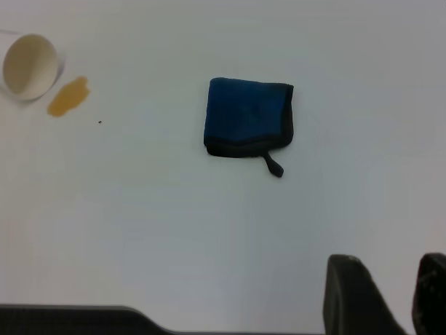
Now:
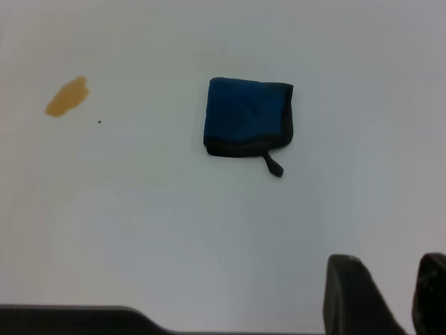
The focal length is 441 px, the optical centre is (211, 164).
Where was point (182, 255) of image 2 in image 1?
[183, 256]
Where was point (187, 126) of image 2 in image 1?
[187, 126]
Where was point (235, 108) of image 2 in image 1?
[235, 108]
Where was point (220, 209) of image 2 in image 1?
[220, 209]
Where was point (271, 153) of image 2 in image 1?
[271, 153]
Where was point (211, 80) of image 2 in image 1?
[211, 80]
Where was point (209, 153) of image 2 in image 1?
[209, 153]
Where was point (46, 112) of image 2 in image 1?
[47, 112]
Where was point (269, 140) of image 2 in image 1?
[269, 141]
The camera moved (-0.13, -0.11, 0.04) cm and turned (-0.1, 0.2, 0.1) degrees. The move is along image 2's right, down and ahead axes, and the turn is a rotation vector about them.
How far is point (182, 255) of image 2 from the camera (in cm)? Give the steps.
Same point in image 1: (183, 256)
Lens distortion: small
With the camera's turn undone = (183, 256) rotated by (0.1, -0.2, -0.1) degrees = (182, 255)
Disparity in x = 182 − 182 = 0 px, too small to triangulate
Depth by eye ≈ 50.0 cm
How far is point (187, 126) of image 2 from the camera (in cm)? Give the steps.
Same point in image 1: (187, 126)
Lens distortion: small
With the camera's turn undone = (187, 126) rotated by (0.1, -0.2, -0.1) degrees = (185, 125)
Disparity in x = 185 − 187 = -2 px, too small to triangulate
Depth by eye ≈ 59.6 cm
